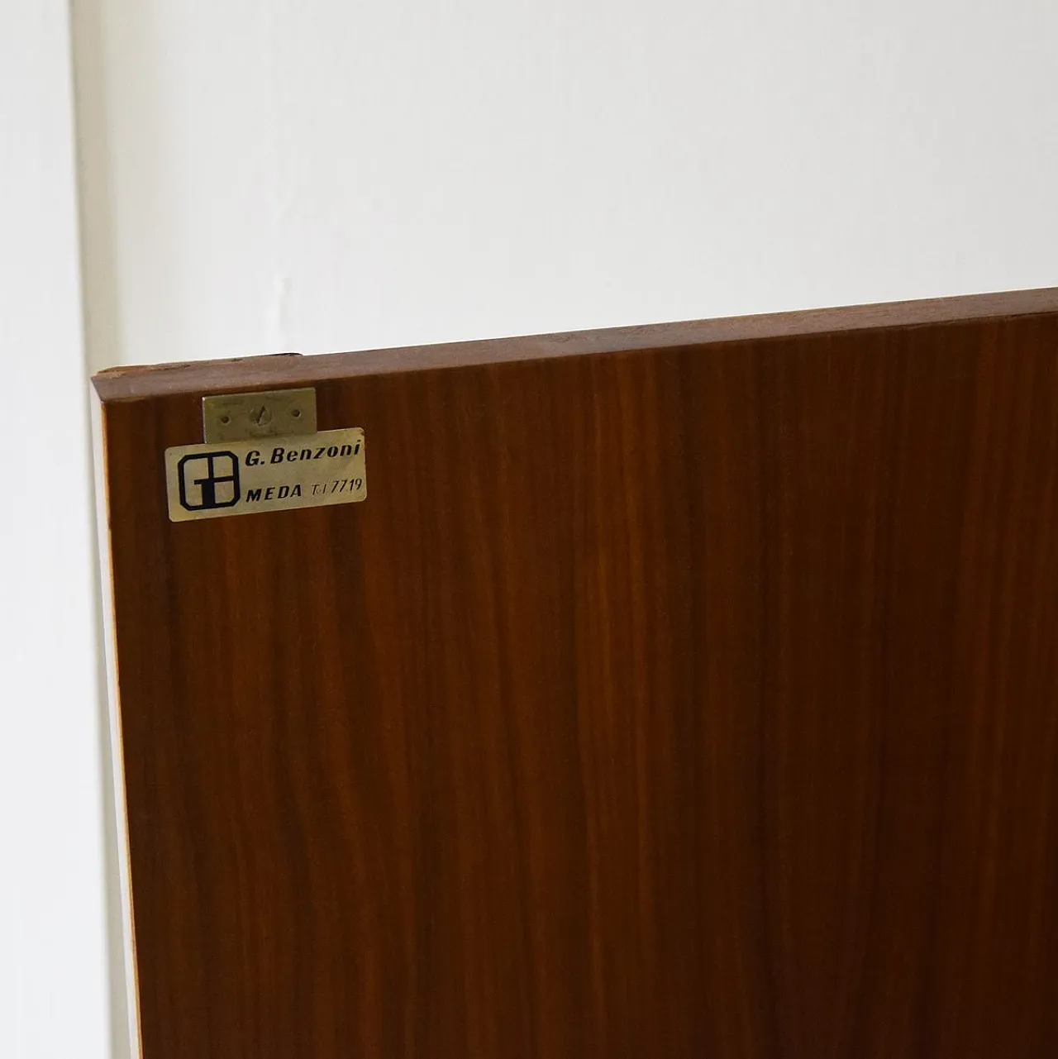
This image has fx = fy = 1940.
The paper label sticker has a depth from the camera of 0.496 metres.
The metal mounting plate lies at roughly 0.491 metres from the camera.
Relative to the camera, the spot at (341, 879) sits at a depth of 0.524 metres.
The distance separating the paper label sticker at (264, 475) and the spot at (211, 581) is roughly 0.030 metres.
The direct distance between the spot at (161, 823) and the metal mounting plate at (259, 415) works out to 0.111 metres.
